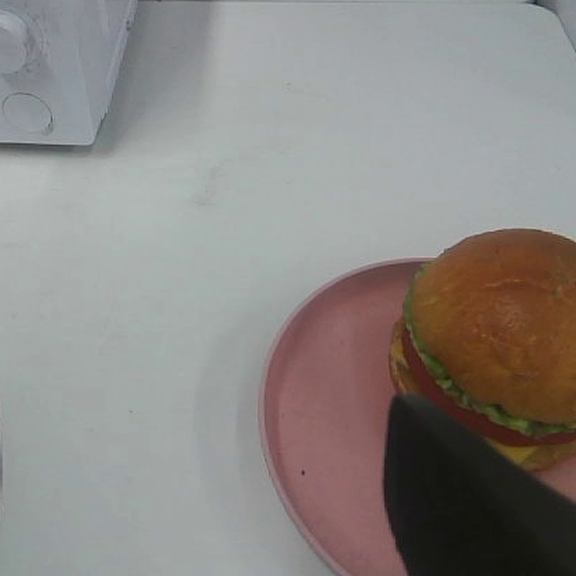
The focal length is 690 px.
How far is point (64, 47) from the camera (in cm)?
46.3
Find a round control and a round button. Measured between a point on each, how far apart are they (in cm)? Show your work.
Round control: at (3, 40), depth ≈ 44.3 cm
Round button: at (26, 113), depth ≈ 50.7 cm
Offset in the image plane ≈ 3.2 cm
Depth offset = 50.7 - 44.3 = 6.4 cm
Distance = √(offset in the image plane² + depth offset²) = √(3.2² + 6.4²) = 7.2 cm
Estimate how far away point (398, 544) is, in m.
0.115
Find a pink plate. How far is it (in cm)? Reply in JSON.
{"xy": [327, 389], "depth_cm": 39.5}
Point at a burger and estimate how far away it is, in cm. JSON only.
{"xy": [514, 334], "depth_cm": 30.7}
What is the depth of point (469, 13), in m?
0.670
